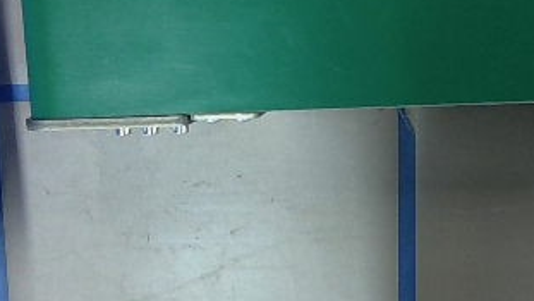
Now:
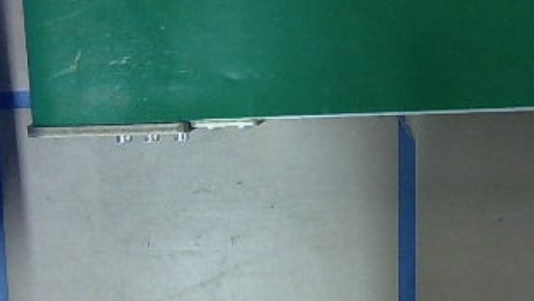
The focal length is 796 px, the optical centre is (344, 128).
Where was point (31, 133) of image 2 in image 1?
[30, 126]
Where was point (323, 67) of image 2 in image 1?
[323, 60]
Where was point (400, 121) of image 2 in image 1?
[401, 114]
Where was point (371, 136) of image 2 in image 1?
[371, 129]
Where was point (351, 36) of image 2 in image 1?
[350, 28]
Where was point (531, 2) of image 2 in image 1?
out of view
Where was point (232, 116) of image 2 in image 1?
[232, 108]
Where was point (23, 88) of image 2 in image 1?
[22, 81]
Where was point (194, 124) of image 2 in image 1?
[194, 117]
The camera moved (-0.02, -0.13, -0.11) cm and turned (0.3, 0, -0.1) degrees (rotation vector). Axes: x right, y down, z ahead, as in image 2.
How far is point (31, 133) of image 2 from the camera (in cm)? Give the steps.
In image 1: (30, 126)
Lens distortion: small
With the camera's turn undone = (30, 126) rotated by (-0.3, 0, 0.1) degrees = (30, 130)
Disparity in y = 130 − 133 = -3 px, too small to triangulate
Estimated depth ≈ 38.6 cm
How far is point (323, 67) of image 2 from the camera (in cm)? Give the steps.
In image 1: (323, 60)
Lens distortion: small
With the camera's turn undone = (323, 60) rotated by (-0.3, 0, 0.1) degrees = (323, 64)
Disparity in y = 64 − 67 = -3 px, too small to triangulate
Estimated depth ≈ 38.1 cm
